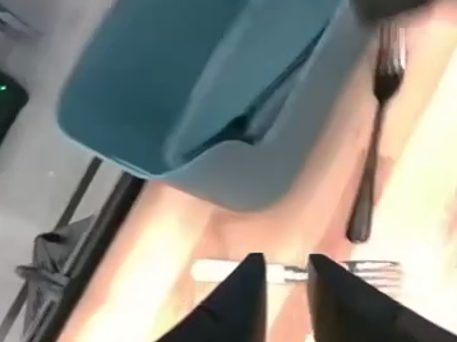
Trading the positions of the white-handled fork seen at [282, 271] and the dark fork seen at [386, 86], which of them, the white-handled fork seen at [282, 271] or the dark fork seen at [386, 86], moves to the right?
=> the white-handled fork
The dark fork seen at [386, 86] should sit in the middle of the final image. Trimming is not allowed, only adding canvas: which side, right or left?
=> right
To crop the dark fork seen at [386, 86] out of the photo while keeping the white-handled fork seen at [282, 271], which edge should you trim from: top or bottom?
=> top
